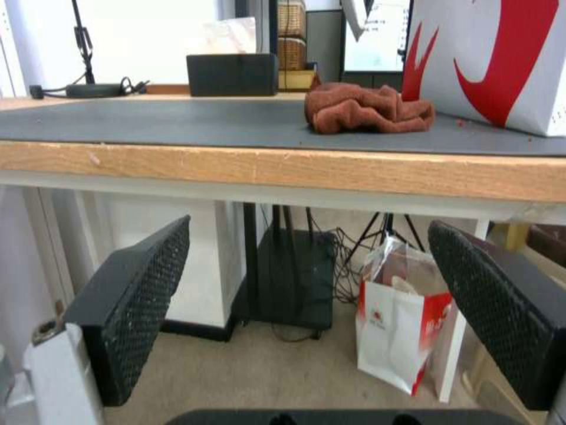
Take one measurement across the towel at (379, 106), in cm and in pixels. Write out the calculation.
True size ≈ 13.1 cm
Edge pixels: (305, 108), (432, 106)
Size in the image = √((432 - 305)² + (108 - 106)²) = 127 px
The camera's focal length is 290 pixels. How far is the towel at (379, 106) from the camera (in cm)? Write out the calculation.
Distance = focal length · true size / size in the image = 290 · 13.1 / 127 = 29.9 cm
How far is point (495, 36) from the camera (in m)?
0.303
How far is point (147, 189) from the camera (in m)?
0.290
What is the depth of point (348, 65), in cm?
223.1
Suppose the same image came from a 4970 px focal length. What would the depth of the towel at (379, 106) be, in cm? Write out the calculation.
Distance = focal length · true size / size in the image = 4970 · 13.1 / 127 = 512.7 cm
